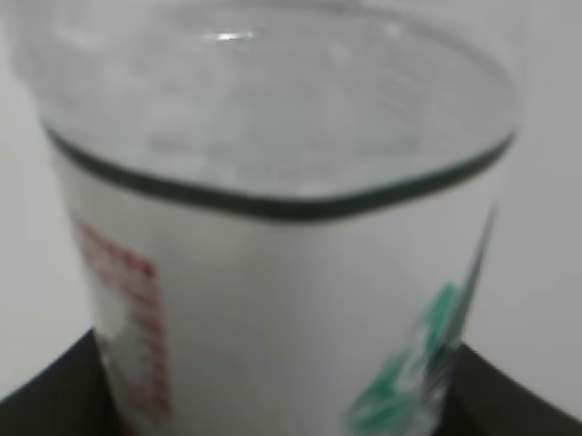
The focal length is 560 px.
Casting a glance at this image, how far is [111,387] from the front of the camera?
3.34 inches

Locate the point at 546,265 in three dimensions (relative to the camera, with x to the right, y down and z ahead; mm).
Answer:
(115, 21, 259)

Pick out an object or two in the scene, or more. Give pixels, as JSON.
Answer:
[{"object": "bottle", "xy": [277, 233]}]

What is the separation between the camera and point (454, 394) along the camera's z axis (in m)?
0.078

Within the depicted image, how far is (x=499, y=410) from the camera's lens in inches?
2.92

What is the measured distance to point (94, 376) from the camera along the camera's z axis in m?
0.082

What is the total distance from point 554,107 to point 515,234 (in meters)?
0.070

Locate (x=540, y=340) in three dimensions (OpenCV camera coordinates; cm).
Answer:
(10.9, 5.3, 25.2)

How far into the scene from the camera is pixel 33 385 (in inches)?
3.08

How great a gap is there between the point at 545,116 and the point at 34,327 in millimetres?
284

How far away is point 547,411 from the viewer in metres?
0.074

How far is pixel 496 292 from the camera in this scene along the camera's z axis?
267 mm

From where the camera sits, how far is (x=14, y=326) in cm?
28.7

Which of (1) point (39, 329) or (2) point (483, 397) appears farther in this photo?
(1) point (39, 329)

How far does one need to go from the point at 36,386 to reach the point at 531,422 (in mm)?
65

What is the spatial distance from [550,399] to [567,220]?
0.258 ft

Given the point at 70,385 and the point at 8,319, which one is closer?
the point at 70,385
